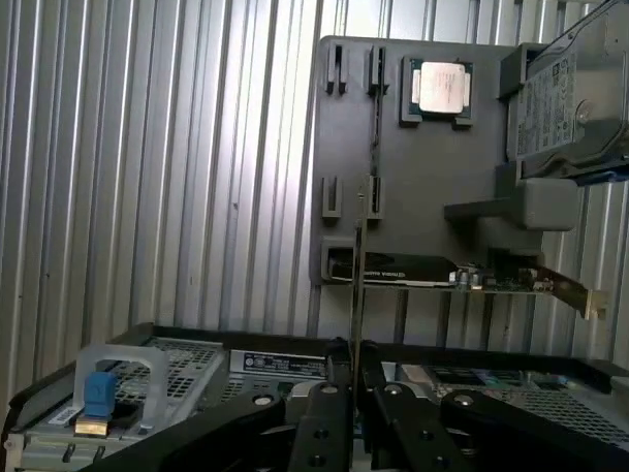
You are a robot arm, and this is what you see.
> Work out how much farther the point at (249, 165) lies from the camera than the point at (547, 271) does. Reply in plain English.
The extra depth of the point at (249, 165) over the point at (547, 271) is 6.4 centimetres.
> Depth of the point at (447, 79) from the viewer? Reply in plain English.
The distance between the lens and the point at (447, 79) is 34.2 centimetres.
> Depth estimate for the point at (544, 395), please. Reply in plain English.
Relative to the camera, the point at (544, 395) sits at a depth of 30.5 centimetres.
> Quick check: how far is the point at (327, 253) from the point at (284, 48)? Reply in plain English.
From the point at (327, 253) to the point at (284, 48) it is 18.8 centimetres.
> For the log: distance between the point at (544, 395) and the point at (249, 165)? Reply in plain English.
The Euclidean distance from the point at (544, 395) to the point at (249, 165) measures 30.1 centimetres.
